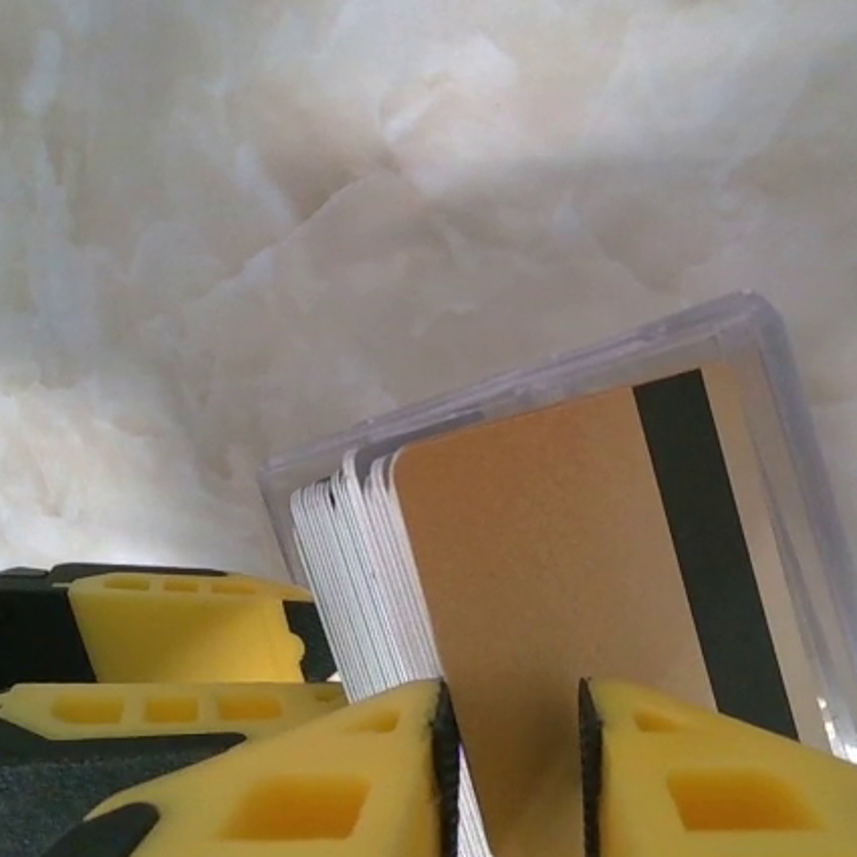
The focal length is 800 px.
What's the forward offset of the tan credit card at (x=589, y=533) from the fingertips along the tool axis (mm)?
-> 13 mm
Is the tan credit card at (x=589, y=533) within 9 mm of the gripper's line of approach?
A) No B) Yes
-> A) No
